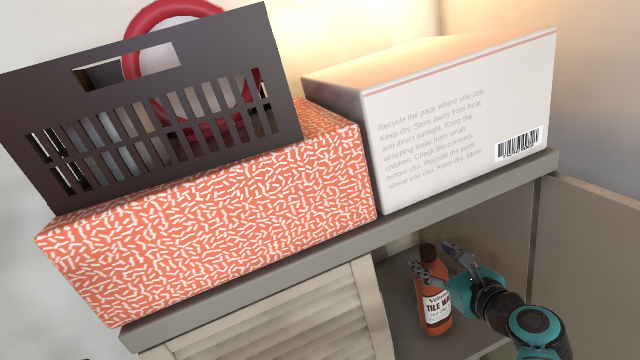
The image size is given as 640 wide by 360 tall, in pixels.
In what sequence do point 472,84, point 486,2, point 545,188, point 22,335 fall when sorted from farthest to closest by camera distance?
point 22,335
point 486,2
point 545,188
point 472,84

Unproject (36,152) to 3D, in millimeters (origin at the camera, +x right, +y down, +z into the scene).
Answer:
(-297, -29, 315)

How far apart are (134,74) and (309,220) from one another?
32.5 cm

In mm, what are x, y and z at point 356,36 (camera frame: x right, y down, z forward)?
(93, -364, 762)

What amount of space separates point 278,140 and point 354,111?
0.110m

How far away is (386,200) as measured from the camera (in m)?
0.425

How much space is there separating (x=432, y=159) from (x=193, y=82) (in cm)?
31.9

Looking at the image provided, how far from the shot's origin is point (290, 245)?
404 mm

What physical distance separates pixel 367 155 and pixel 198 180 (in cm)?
21.5

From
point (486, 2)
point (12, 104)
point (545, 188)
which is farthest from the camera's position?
point (486, 2)

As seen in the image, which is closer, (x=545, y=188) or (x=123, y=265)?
(x=123, y=265)

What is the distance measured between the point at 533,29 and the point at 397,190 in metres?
0.292

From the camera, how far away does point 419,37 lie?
81.4 centimetres

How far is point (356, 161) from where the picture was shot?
0.388 meters

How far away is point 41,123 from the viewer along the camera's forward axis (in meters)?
0.305

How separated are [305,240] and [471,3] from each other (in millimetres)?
682

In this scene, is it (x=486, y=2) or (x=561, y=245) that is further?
(x=486, y=2)

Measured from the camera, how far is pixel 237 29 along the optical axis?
0.305 meters

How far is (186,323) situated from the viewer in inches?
15.06

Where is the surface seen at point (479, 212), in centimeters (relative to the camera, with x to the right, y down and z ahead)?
(36.6, 7.5, 69.0)

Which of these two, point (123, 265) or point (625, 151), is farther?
point (625, 151)

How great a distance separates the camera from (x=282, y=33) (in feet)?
2.325

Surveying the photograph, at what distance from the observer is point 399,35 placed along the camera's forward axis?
79.5 centimetres
